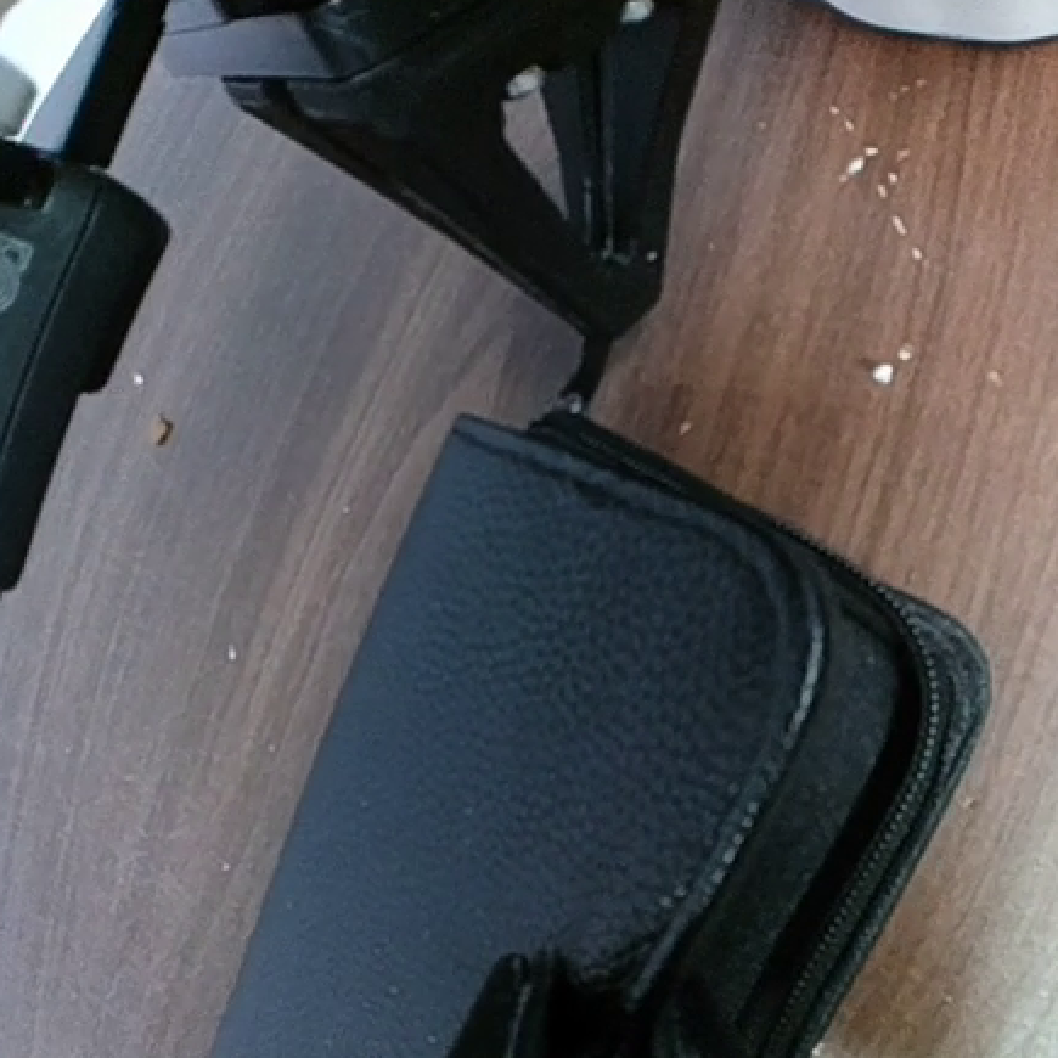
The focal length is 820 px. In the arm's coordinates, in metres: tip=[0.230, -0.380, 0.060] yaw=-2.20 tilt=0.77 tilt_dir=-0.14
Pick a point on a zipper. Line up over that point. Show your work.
Zipper: at (920, 779)
Where the gripper would land: (596, 995)
Error right in the image ≈ 0.039 m
Error up in the image ≈ 0.026 m
Image right, in the arm's axes = (cos(yaw), sin(yaw)) = (cos(-2.20), sin(-2.20)) = (-0.589, -0.808)
Image up, in the arm's axes = (-sin(yaw), cos(yaw)) = (0.808, -0.589)
Move = error right * image right + error up * image up = 0.039 * (-0.589, -0.808) + 0.026 * (0.808, -0.589) = (-0.002, -0.047) m
New position = tip + move = (0.230, -0.380) + (-0.002, -0.047) = (0.228, -0.427) m
Length of the move = sqrt((-0.002)^2 + (-0.047)^2) = 0.047 m
Lined up already (within 0.02 m)? 0.047 >= 0.02, so no
